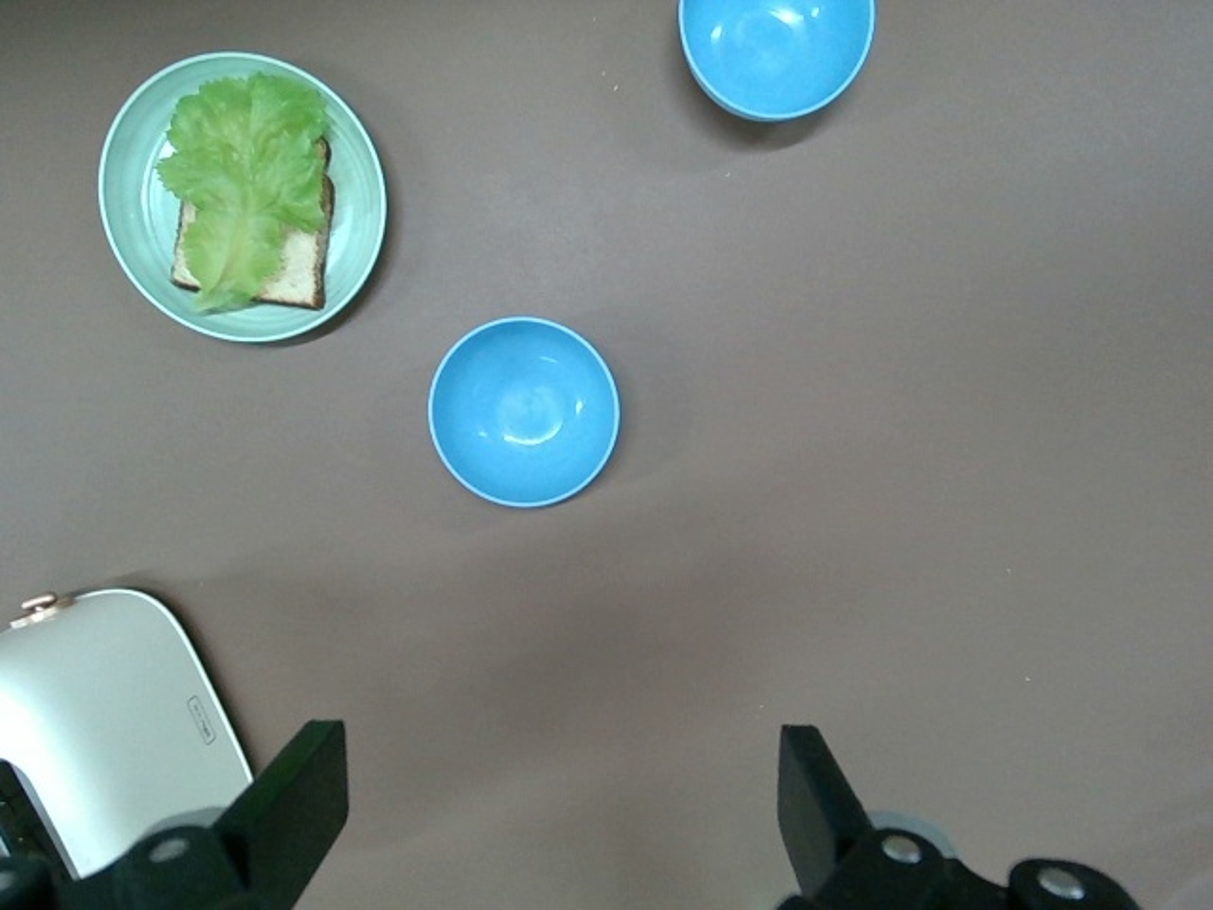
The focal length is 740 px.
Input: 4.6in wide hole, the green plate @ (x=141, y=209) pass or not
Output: Nope.
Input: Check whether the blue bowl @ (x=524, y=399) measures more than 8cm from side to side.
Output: Yep.
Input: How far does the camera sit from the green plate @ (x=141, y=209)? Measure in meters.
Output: Estimated at 0.52m.
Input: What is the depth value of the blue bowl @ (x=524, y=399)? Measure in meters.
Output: The depth is 0.56m.
